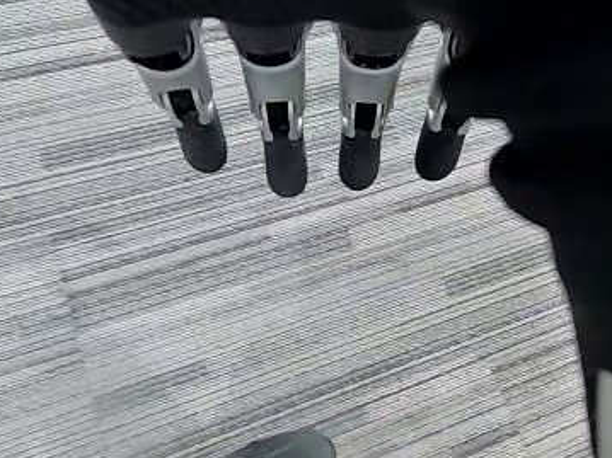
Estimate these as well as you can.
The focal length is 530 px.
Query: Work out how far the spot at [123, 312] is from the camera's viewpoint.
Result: 586 mm
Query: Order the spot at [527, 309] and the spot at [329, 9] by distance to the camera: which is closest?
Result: The spot at [329, 9]
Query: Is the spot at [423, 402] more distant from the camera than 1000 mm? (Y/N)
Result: N
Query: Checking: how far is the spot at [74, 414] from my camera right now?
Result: 553 mm
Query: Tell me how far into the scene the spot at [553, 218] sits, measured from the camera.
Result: 64 mm
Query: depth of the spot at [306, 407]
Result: 576 mm
